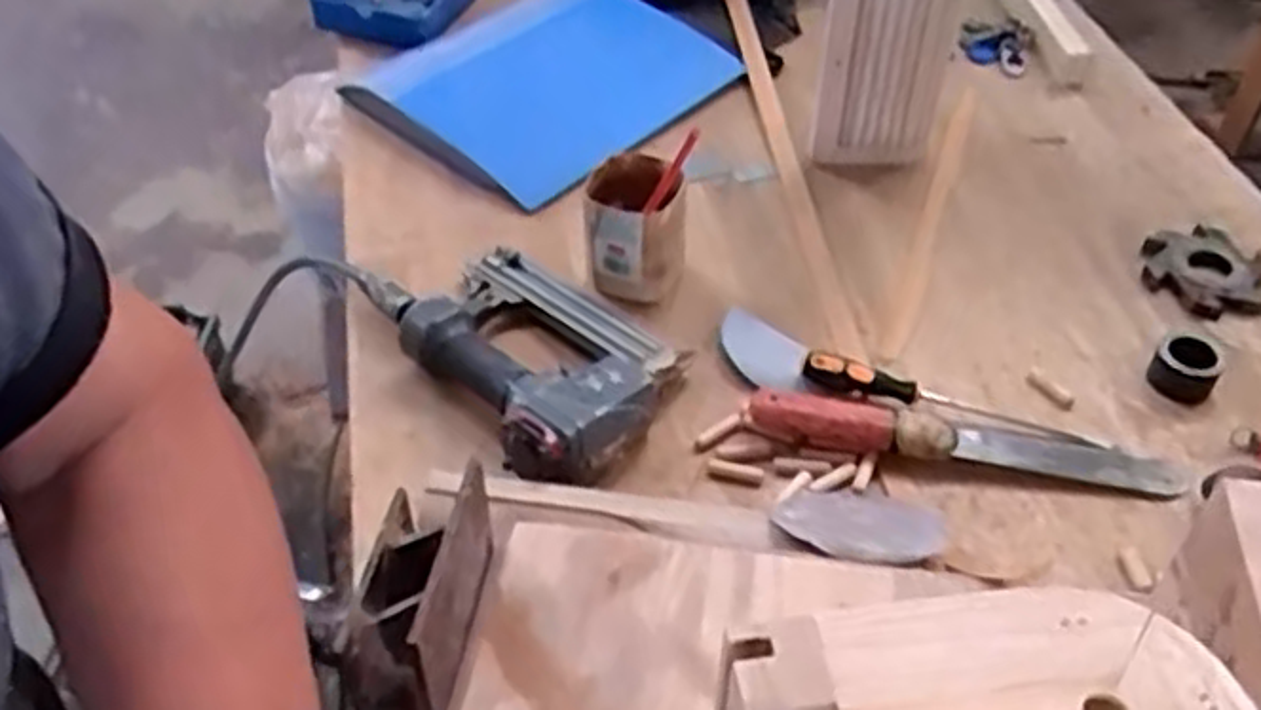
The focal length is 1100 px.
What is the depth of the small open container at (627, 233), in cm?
87.7
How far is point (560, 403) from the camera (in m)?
0.77
